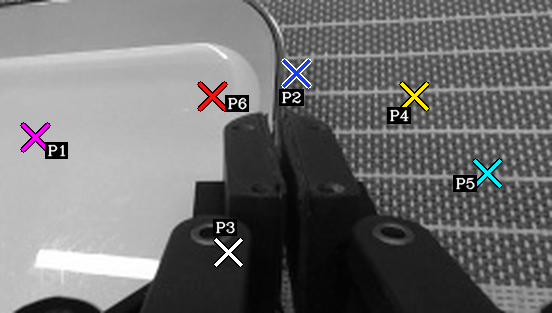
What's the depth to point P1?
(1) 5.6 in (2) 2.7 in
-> 1
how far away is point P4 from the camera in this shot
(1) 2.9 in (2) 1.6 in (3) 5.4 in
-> 3
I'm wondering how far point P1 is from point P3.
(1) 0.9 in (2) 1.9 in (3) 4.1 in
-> 3
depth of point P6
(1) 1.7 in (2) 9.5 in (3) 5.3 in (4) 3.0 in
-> 3
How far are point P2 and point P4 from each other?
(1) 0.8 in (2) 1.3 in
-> 2
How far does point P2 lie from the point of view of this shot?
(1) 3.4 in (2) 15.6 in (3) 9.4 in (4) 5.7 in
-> 4
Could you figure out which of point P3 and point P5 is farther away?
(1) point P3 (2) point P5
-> 2
